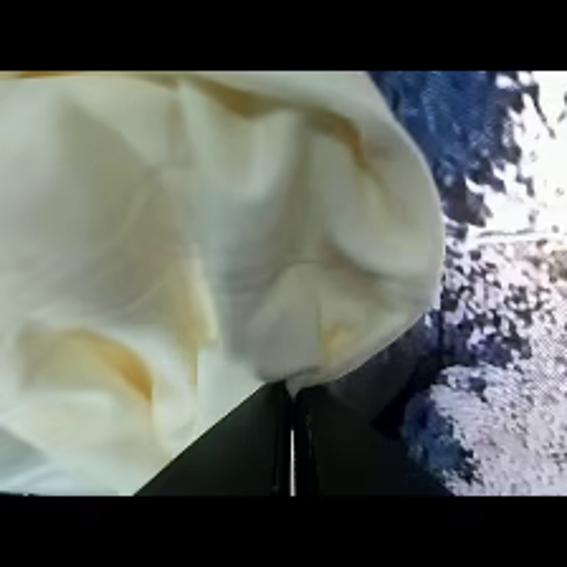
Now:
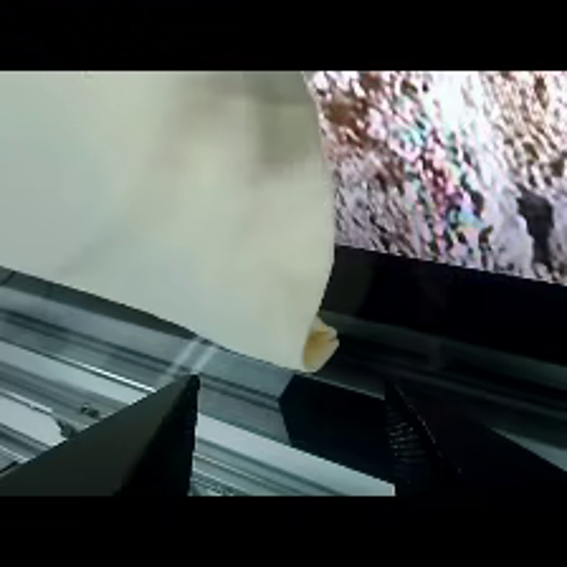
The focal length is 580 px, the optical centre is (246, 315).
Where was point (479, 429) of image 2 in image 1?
on the gripper
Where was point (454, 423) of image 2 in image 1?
on the gripper
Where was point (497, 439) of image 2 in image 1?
on the gripper
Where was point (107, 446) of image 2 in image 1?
on the gripper
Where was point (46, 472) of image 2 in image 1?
on the gripper
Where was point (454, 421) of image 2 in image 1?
on the gripper
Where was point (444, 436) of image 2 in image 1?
on the gripper
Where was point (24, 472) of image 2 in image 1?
on the gripper
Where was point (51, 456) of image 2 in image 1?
on the gripper
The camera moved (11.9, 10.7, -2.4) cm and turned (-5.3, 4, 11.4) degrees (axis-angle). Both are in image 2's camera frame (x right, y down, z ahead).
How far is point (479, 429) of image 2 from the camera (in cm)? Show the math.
Same point in image 1: it moves with the camera, so can't triangulate
Depth by eye ~ 13.5 cm
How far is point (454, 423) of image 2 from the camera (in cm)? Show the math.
Same point in image 1: it moves with the camera, so can't triangulate
Depth by eye ~ 14.0 cm
